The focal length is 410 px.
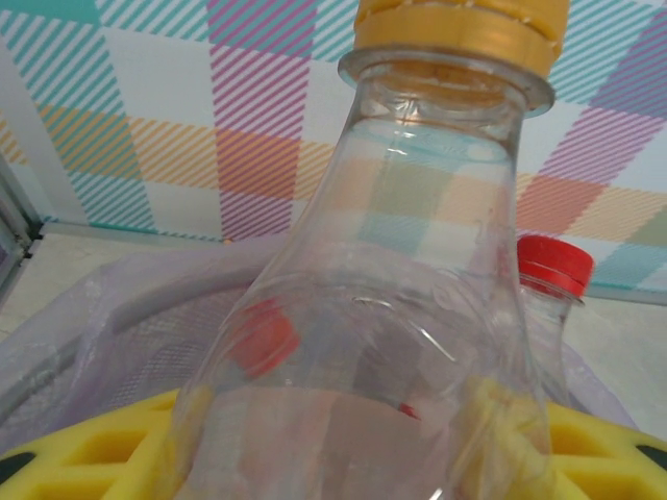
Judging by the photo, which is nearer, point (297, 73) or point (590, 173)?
point (297, 73)

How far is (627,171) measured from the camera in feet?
1.45

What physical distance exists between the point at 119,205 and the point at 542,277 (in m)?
0.49

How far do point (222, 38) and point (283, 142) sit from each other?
115mm

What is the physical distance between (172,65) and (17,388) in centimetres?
30.6

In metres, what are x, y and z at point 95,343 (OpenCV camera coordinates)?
(-0.090, 0.035, 0.157)

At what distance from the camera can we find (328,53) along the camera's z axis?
1.149 ft

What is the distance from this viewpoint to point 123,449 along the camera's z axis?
0.229ft

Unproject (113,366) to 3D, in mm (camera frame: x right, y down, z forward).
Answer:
(-87, 46, 164)

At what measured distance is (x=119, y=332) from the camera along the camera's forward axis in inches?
6.36

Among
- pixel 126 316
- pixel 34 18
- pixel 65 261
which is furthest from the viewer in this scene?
pixel 65 261

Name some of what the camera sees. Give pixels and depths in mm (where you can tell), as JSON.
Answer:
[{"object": "bottle", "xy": [406, 260]}, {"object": "bin", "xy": [94, 323], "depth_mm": 157}]

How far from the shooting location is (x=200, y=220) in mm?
524

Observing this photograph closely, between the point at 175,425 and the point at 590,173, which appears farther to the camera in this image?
the point at 590,173

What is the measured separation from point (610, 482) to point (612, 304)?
2.071 ft

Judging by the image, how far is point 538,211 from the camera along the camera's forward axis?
49.6 centimetres

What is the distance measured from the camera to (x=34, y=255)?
1.580 feet

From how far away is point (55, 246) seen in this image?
0.49 m
